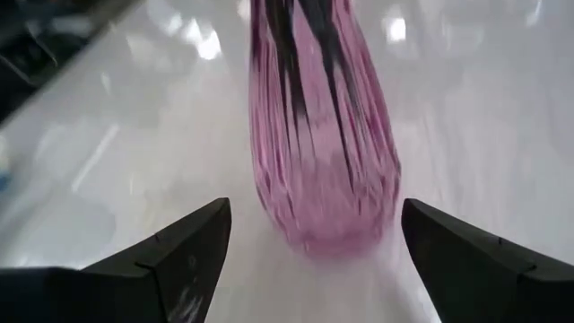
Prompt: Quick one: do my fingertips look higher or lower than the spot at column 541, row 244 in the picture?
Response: higher

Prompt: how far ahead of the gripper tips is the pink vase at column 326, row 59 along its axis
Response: approx. 0.027 metres

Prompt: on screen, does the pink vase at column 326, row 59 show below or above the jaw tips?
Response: above

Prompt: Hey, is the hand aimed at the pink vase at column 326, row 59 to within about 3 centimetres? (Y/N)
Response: N

